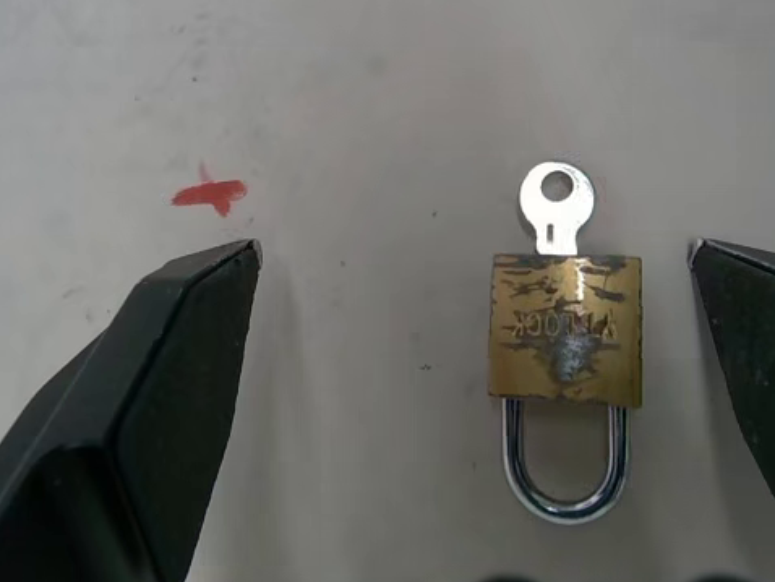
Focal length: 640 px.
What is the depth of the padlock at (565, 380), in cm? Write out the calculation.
Actual size ~ 5.5 cm
Edges: (565, 164), (565, 524)
Size in pixels = 524 - 164 = 360 px
Depth = focal length * actual size / size in pixels = 640 * 5.5 / 360 = 9.8 cm
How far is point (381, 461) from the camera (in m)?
0.101
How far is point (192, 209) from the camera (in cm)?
11.9
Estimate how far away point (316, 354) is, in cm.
10.8
